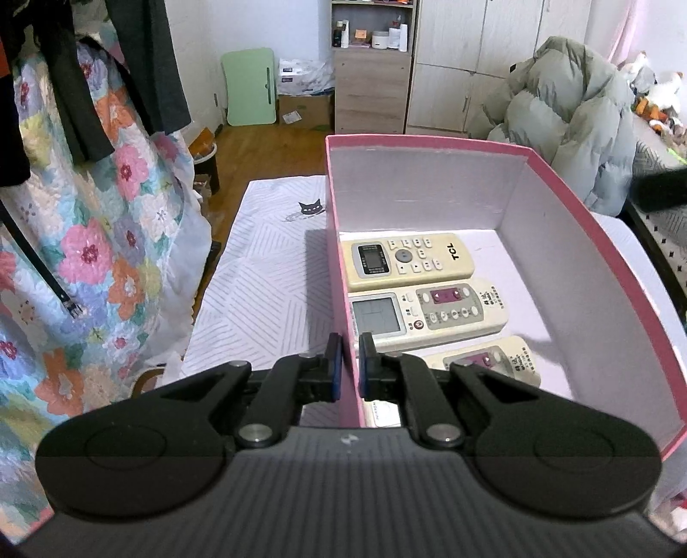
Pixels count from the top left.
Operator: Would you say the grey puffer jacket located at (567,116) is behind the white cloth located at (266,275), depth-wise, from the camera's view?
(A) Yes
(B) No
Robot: A
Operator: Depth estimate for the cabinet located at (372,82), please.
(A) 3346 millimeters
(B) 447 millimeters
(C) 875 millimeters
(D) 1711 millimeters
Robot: D
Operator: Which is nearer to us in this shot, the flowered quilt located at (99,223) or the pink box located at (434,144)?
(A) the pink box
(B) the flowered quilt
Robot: A
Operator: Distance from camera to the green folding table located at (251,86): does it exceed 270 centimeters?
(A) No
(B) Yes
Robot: A
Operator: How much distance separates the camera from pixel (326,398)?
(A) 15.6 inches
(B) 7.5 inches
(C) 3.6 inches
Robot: C
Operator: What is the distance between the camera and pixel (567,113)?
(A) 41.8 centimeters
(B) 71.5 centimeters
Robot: B
